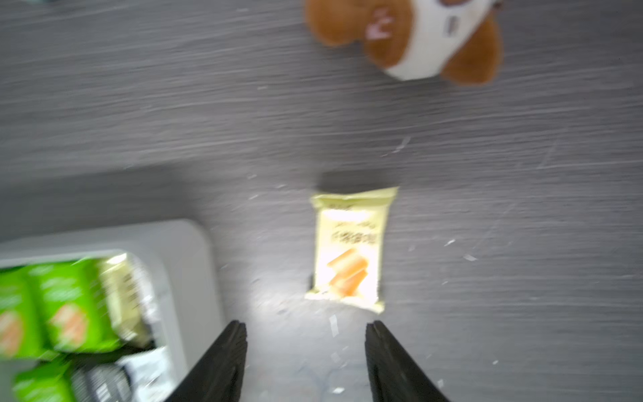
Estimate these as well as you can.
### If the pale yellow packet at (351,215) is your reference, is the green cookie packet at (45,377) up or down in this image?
down

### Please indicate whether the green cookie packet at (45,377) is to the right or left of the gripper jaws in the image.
left

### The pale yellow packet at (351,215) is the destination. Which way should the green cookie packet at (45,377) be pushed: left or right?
right

